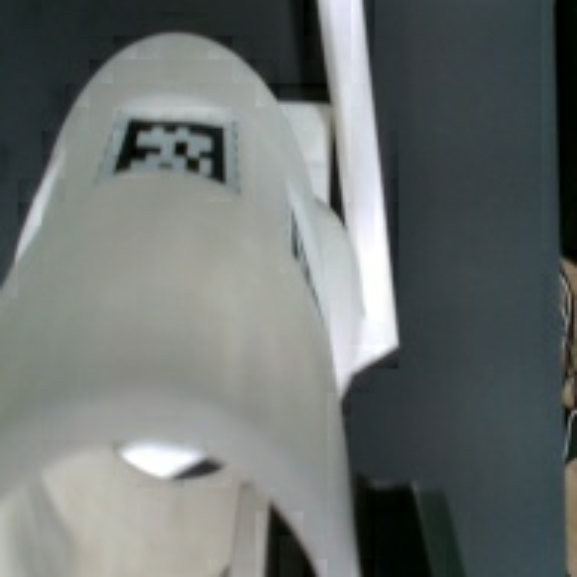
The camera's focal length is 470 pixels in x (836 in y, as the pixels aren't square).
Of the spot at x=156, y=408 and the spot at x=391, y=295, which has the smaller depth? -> the spot at x=156, y=408
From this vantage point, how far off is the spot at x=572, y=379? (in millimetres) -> ~1321 millimeters
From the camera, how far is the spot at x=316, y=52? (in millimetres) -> ~316 millimeters
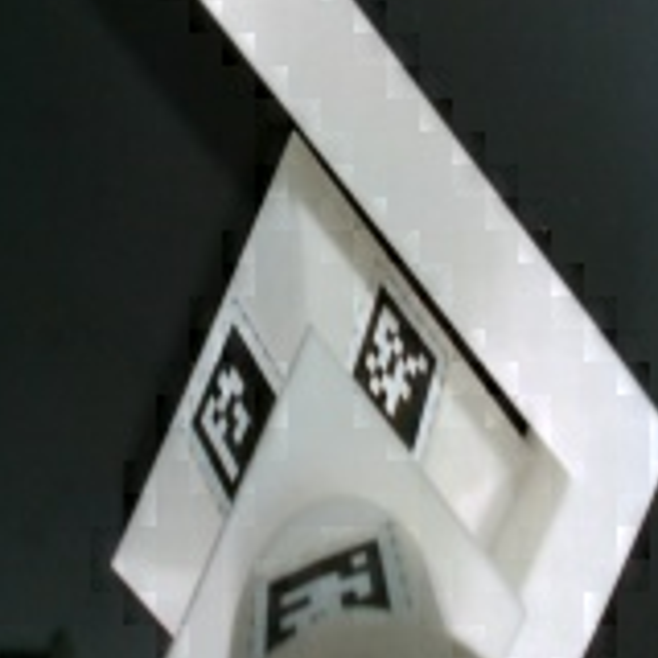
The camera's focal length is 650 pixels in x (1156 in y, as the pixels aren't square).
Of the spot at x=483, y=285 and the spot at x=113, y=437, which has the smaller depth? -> the spot at x=483, y=285
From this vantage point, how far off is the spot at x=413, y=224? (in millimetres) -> ~157 millimeters
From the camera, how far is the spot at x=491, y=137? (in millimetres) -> ~188 millimeters
